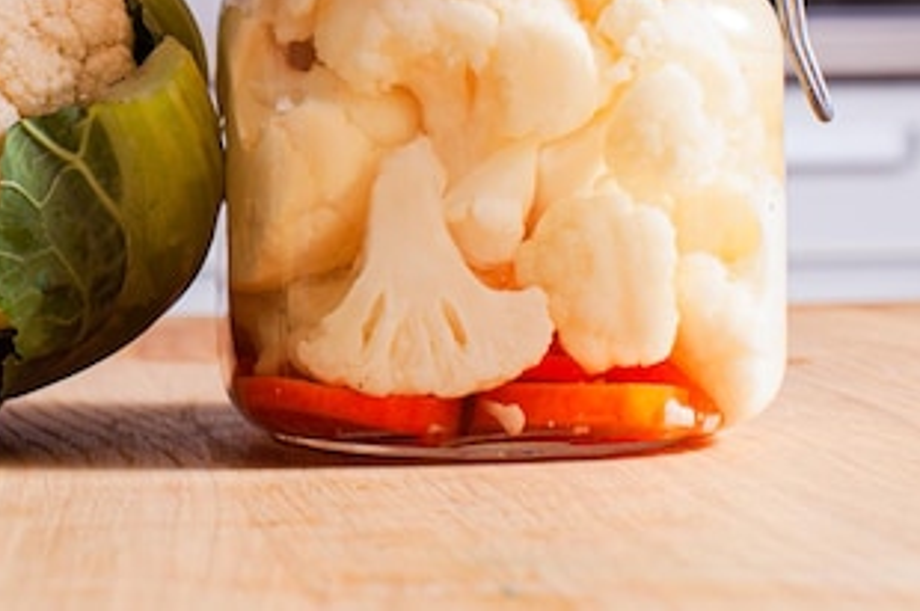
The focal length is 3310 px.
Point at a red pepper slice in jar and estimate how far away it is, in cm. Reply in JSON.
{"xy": [595, 413], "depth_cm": 63.0}
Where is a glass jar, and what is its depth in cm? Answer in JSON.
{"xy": [503, 81], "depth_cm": 62.9}
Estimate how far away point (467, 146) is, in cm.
63.0
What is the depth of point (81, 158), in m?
0.66
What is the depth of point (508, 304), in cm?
62.6
